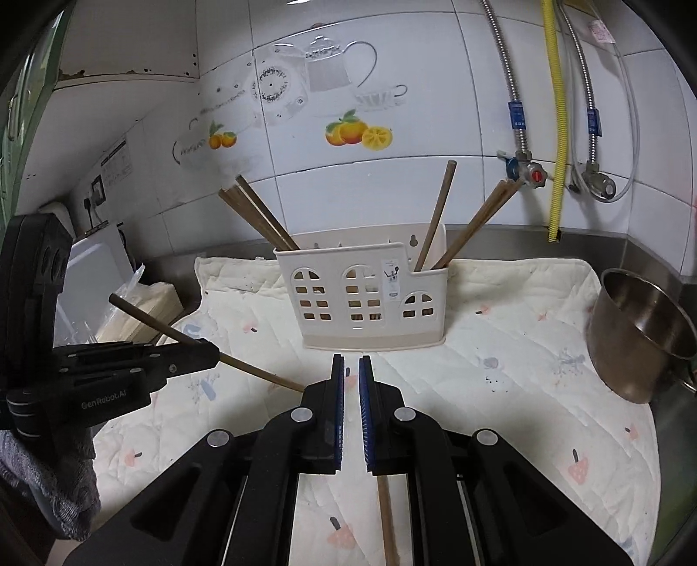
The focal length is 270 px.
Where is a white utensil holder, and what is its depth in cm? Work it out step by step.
Position in the image: (366, 301)
Endpoints: (289, 294), (446, 283)
Apparent size = √((446 − 289)² + (294 − 283)²) = 157 px
Physical size ≈ 18.6 cm
Depth = focal length × physical size ÷ apparent size = 270 × 18.6 ÷ 157 = 32.0 cm
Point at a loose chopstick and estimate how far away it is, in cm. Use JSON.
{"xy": [386, 518], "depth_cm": 15.4}
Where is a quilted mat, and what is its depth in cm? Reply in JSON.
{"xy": [514, 392], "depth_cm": 23.6}
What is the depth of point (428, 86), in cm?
28.3
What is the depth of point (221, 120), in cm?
36.5
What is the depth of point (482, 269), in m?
0.372
